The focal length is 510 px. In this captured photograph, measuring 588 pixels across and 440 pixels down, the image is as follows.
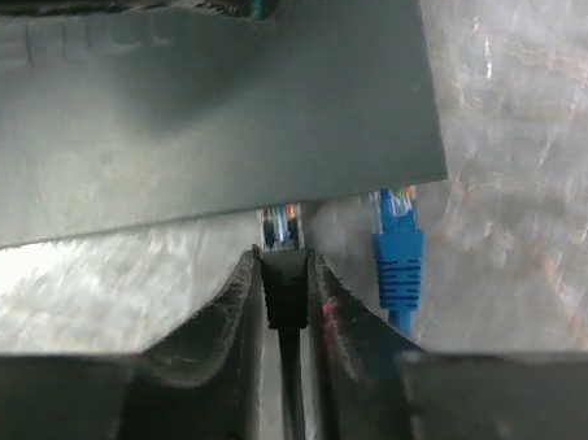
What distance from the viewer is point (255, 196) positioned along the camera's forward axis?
133 mm

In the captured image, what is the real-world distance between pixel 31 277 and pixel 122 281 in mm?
27

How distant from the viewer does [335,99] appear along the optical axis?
131 millimetres

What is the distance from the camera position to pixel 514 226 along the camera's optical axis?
0.158 m

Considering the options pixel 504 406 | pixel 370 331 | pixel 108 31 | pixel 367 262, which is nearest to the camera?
pixel 504 406

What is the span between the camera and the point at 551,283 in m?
0.159

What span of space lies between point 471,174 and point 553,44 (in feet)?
0.161

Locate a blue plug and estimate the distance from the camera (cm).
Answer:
(397, 251), 14.0 cm

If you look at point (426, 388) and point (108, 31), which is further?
point (108, 31)

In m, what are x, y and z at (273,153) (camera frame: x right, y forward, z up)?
(-0.005, 0.132, 0.017)

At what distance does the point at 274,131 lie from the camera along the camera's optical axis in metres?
0.131

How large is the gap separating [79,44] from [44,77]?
0.49 inches

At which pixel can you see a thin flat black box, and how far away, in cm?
[140, 114], 13.0 cm

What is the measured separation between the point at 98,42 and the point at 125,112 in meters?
0.020

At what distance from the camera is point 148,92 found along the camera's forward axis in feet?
0.427

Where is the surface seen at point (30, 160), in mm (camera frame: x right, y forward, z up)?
(-69, 131, 16)

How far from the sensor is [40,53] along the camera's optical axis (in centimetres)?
12.9

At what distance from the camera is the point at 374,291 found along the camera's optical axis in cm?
15.7

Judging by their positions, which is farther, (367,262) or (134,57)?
(367,262)
